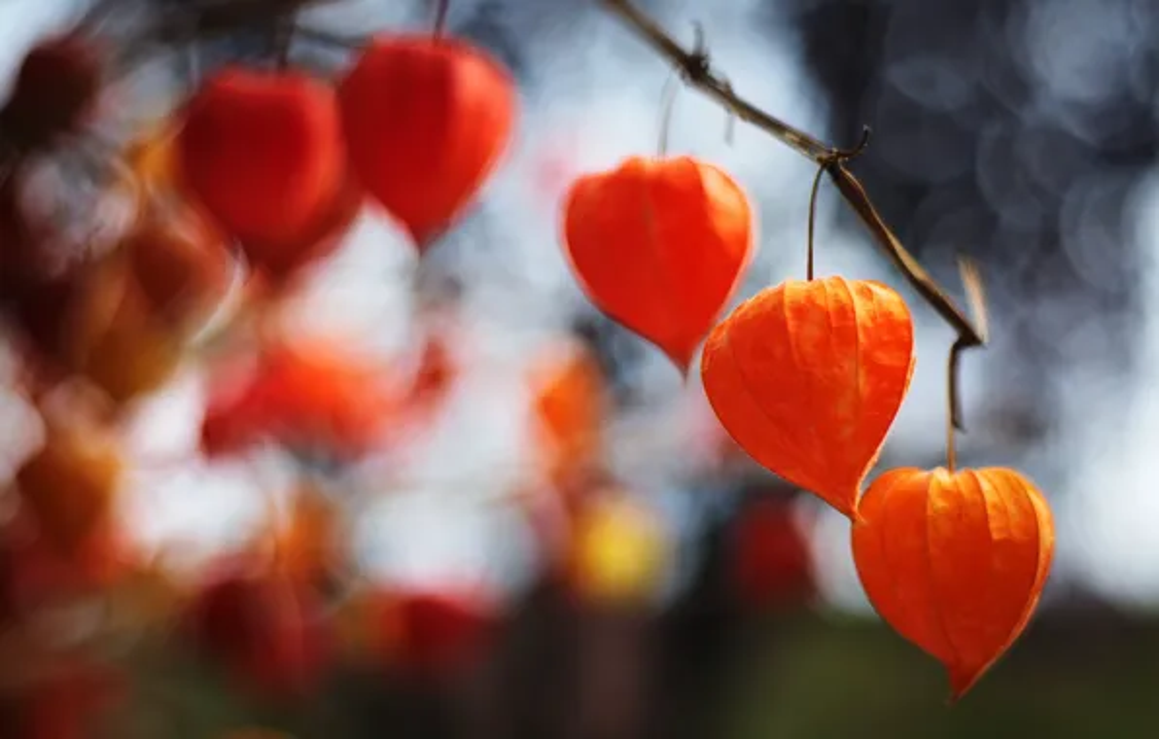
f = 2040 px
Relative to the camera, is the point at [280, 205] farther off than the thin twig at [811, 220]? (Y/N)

Y

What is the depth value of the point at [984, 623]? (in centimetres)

The point at [984, 623] sits about 40.2 cm away.

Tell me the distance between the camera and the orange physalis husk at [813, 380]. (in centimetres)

About 40.4 cm from the camera.

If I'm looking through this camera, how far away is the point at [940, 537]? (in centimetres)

Depth: 40.7 cm.

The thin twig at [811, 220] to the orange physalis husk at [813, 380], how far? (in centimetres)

approx 6.8 cm

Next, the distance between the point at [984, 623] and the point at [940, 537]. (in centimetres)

About 1.9 cm apart.

